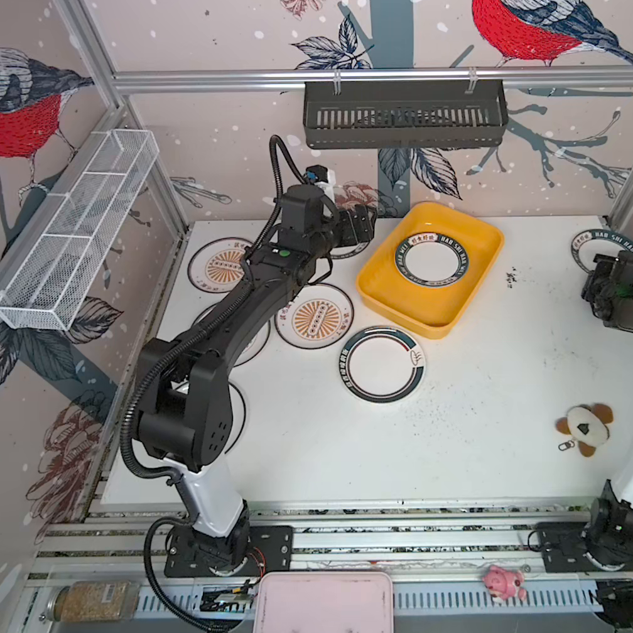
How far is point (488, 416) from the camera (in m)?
0.885
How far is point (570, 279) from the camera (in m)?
1.107
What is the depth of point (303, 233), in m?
0.678
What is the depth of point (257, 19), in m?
0.877
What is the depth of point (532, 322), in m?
1.029
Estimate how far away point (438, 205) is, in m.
1.207
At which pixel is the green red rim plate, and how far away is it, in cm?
(378, 365), 95.2 cm
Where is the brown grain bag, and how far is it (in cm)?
(79, 601), 66.4 cm
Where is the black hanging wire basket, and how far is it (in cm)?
(339, 115), 95.2 cm
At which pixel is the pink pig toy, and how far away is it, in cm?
(502, 585), 68.7 cm
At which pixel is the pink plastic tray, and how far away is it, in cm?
(291, 610), 67.5 cm
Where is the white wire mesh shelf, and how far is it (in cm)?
(45, 292), 70.6 cm
